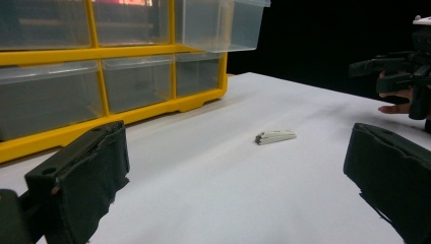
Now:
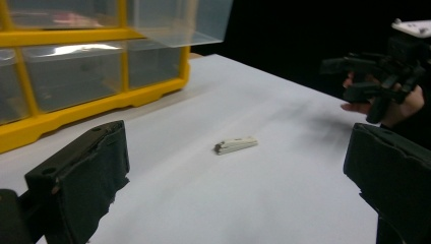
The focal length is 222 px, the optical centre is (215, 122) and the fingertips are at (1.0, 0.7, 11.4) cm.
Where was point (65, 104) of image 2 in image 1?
[128, 107]
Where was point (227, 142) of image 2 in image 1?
[267, 133]
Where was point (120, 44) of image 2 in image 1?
[170, 57]
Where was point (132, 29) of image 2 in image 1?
[179, 44]
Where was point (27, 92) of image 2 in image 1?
[103, 95]
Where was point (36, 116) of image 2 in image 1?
[107, 115]
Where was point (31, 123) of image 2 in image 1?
[103, 121]
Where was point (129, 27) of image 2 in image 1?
[177, 43]
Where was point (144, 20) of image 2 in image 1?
[190, 35]
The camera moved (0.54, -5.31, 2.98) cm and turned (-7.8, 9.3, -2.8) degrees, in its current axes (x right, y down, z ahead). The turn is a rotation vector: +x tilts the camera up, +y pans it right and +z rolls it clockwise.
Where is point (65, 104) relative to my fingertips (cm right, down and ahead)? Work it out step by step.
Match in image 1: (128, 107)
Lens distortion: small
With the camera's turn undone = (128, 107) rotated by (7.8, -9.3, 2.8) degrees = (82, 68)
Disparity in y = 68 - 104 = -36 px
Pixels from centre = 68 - 122 = -54 px
Depth = (focal length * move down - pixels from centre * move ahead) / disparity = (222 * (-5.31) - (-54) * 2.98) / (-36) = (-1178.82 - (-160.92)) / (-36) = -1017.9 / (-36) = 28.3 cm
Right of the camera ≈ -19.4 cm
Down from the camera ≈ -2.3 cm
From the fingertips = (right, down, depth) - fingertips = (-19.4, -2.3, 28.3) - (1.0, 0.7, 11.4) = (-20.4, -3.0, 16.9) cm
If I closed now, would that point be between the fingertips? no
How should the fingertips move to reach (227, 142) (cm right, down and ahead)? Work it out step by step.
Match in image 1: (267, 133)
Lens distortion: small
With the camera's turn undone = (267, 133) rotated by (7.8, -9.3, 2.8) degrees = (230, 104)
Disparity in y = 104 - 142 = -38 px
Pixels from centre = 104 - 122 = -18 px
Depth = (focal length * move down - pixels from centre * move ahead) / disparity = (222 * (-5.31) - (-18) * 2.98) / (-38) = (-1178.82 - (-53.64)) / (-38) = -1125.18 / (-38) = 29.6 cm
Right of the camera = (x - centre x) * depth / focal length = (227 - 215) * 29.6 / 222 = 1.6 cm
Down from the camera = (y - centre y) * depth / focal length = (142 - 122) * 29.6 / 222 = 2.7 cm
From the fingertips = (right, down, depth) - fingertips = (1.6, 2.7, 29.6) - (1.0, 0.7, 11.4) = (0.6, 2.0, 18.2) cm
If I closed now, would that point be between the fingertips? no
